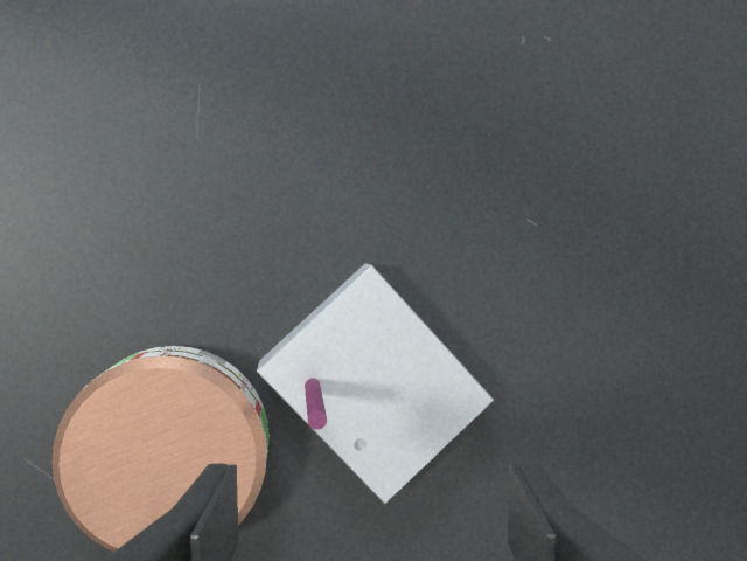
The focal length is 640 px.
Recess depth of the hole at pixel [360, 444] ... 0.003 metres
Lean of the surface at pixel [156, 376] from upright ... 90 deg
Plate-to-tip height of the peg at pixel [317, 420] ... 0.054 metres
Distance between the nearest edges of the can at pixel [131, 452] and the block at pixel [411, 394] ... 0.009 metres
